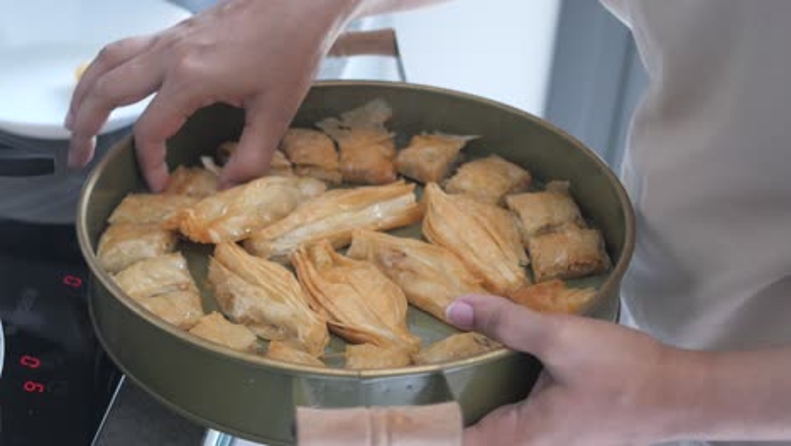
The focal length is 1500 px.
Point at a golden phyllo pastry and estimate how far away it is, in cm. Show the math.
Location: (338, 218)
Opposite edges: (245, 245), (414, 196)
Size in the image = √((414 - 245)² + (245 - 196)²) = 176 px
Real size ≈ 9.8 cm
Depth = focal length · real size / size in the image = 1500 · 9.8 / 176 = 83.5 cm
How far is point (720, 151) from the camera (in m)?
0.763
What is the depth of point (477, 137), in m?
0.900
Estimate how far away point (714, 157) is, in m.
0.766
